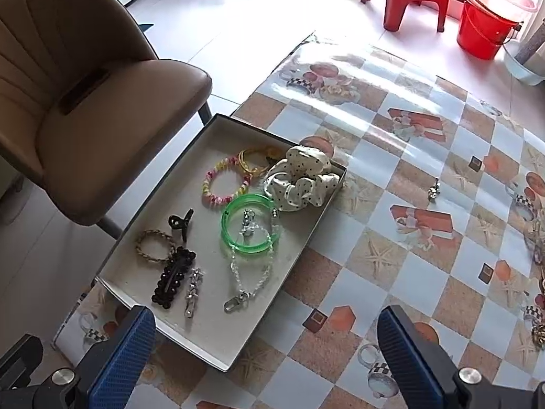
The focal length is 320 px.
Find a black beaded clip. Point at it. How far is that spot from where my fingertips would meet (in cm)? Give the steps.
Where the fingertips would meet: at (267, 314), depth ≈ 12.9 cm
Black beaded clip: at (175, 270), depth ≈ 39.5 cm
Forward = object depth − fingertip depth = 39.5 − 12.9 = 26.6 cm
Right of the fingertips ≈ -11.4 cm
Down from the fingertips ≈ 2.0 cm
Distance = √(forward² + right² + down²) = √(26.6² + (-11.4)² + 2.0²) = 29.0 cm
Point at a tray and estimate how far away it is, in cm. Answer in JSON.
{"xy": [214, 334], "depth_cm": 37.0}
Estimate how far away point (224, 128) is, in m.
0.468
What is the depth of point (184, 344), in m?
0.359
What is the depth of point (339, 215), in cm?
42.1
